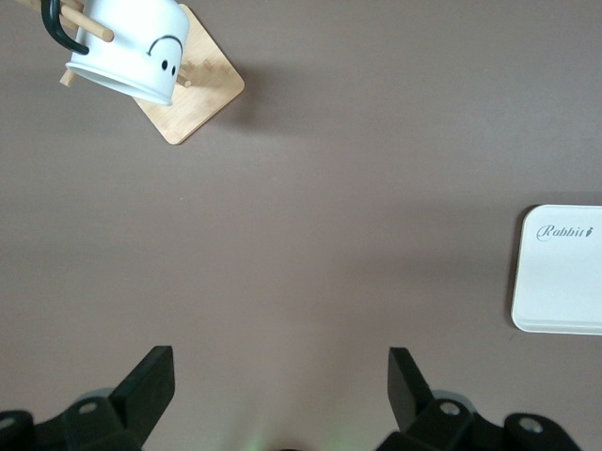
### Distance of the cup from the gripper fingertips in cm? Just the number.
28.7

